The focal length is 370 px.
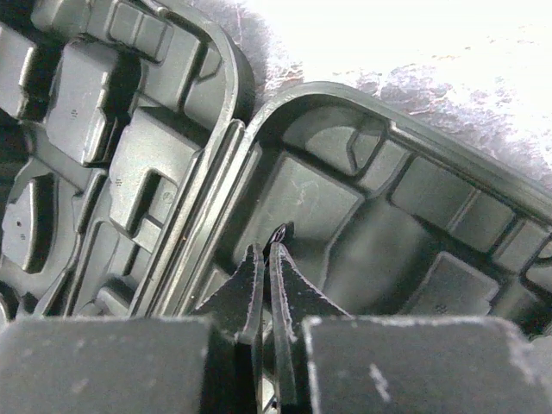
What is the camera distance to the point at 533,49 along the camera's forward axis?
4.85 inches

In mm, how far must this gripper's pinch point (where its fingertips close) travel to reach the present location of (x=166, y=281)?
47

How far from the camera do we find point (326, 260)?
0.470 feet

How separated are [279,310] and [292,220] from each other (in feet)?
0.217

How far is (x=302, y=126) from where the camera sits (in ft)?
0.474

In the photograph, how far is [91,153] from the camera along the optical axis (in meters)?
0.164

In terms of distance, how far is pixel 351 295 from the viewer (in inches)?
5.60

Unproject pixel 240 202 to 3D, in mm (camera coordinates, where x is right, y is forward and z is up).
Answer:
(-14, 145, 2)

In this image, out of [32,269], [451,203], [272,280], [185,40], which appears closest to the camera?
[272,280]

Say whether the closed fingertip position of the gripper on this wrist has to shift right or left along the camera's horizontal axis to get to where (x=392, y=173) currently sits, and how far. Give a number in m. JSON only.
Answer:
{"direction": "right", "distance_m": 0.044}

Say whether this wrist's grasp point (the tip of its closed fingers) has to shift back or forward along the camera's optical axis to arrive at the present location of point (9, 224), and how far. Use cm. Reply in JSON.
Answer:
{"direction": "forward", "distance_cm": 5.6}

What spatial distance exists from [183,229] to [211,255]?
0.016 metres

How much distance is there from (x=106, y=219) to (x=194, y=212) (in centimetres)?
5.9

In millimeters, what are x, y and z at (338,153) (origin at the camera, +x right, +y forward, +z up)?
(24, 142, 20)

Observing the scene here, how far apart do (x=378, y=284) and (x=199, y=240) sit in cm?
7.0

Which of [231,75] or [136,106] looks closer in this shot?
[231,75]

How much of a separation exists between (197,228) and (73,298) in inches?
3.76

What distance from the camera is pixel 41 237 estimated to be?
199mm

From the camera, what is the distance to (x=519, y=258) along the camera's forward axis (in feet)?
0.404

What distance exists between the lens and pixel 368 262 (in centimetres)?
13.9

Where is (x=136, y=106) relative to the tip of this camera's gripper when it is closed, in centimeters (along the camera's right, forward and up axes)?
(-6.0, 1.7, 6.3)

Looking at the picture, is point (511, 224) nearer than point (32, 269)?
Yes

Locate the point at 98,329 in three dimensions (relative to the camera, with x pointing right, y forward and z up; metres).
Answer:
(-0.016, 0.034, -0.011)

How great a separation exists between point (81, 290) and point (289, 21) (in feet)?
0.537

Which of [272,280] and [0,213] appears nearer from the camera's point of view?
[272,280]

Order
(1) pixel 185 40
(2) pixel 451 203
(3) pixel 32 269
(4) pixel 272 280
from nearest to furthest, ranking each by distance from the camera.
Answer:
1. (4) pixel 272 280
2. (2) pixel 451 203
3. (1) pixel 185 40
4. (3) pixel 32 269

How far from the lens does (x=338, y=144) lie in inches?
5.59
